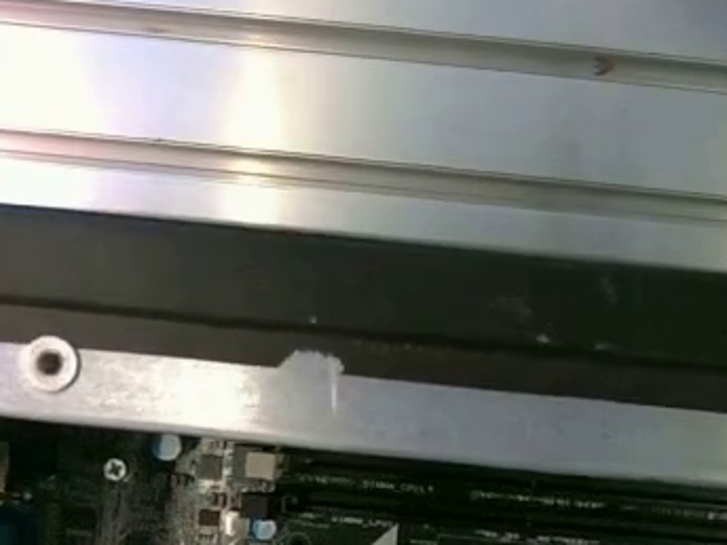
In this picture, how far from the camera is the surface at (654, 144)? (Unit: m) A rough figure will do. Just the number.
0.24

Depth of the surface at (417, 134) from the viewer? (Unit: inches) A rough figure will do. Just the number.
10

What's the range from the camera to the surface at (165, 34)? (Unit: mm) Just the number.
257

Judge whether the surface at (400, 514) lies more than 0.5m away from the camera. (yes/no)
no

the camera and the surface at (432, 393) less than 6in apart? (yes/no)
yes

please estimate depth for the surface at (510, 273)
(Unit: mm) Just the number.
71

